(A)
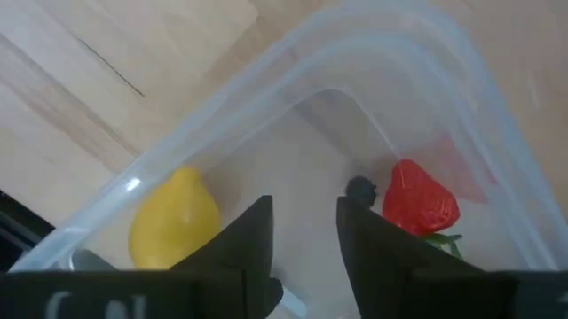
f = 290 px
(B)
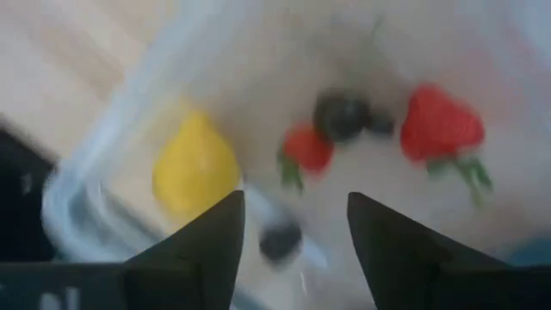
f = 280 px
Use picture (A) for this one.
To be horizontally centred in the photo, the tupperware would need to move left.
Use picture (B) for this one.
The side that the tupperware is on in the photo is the left.
